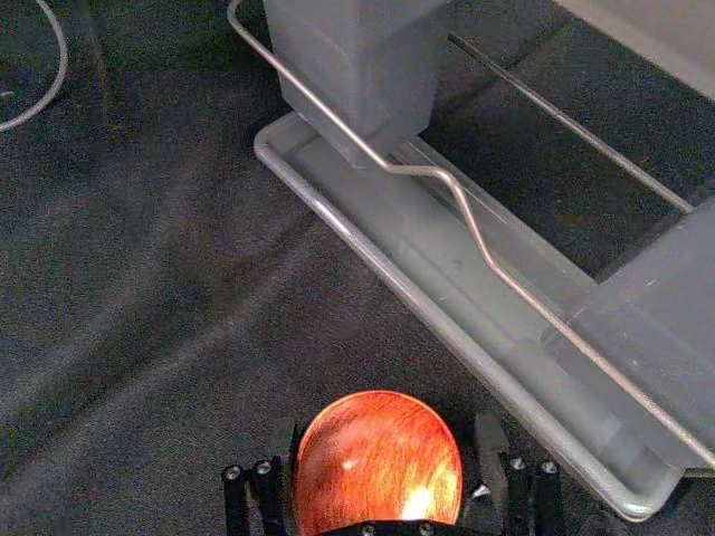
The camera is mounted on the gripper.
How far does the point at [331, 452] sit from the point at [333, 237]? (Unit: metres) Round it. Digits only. 0.11
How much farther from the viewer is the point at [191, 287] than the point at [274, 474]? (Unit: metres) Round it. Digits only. 0.08
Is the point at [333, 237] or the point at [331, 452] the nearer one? point at [331, 452]
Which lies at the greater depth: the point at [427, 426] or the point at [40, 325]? point at [40, 325]
